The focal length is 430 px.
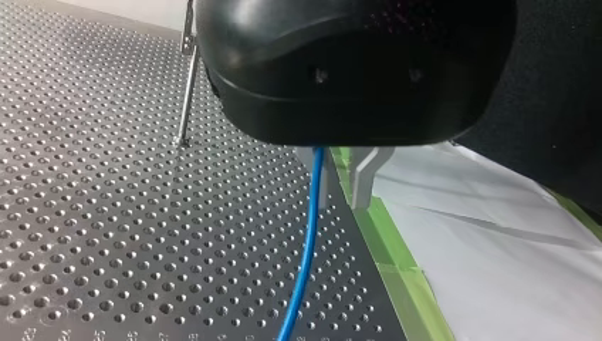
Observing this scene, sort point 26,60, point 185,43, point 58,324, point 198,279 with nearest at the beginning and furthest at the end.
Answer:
1. point 58,324
2. point 198,279
3. point 185,43
4. point 26,60

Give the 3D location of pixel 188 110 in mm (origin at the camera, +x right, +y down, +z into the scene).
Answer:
(-131, -82, 481)

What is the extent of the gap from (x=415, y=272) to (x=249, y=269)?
178 millimetres

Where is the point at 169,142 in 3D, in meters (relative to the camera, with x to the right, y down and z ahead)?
(-0.157, -0.047, 0.497)

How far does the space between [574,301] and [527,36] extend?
0.442 meters

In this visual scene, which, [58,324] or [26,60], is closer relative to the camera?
[58,324]

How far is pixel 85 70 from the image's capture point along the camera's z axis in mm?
573

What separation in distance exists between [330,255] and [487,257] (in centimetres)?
21.3

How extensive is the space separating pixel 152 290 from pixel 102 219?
87mm

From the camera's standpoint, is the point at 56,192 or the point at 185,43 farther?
the point at 185,43

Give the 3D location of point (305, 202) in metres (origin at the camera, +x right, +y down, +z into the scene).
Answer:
(0.000, 0.021, 0.483)

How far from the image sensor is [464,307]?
0.424 m

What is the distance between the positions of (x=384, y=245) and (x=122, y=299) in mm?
265

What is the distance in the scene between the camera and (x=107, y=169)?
1.388 ft

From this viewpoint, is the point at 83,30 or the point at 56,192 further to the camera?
the point at 83,30

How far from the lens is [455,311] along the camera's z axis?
0.415m

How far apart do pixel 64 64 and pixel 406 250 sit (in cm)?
49.5

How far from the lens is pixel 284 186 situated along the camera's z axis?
1.626 ft

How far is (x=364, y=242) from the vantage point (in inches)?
18.01

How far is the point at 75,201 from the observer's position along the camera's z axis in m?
0.375

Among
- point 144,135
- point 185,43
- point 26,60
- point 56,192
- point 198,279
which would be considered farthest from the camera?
point 26,60

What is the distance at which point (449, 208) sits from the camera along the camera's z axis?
23.13 inches

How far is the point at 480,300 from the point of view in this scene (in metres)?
0.442
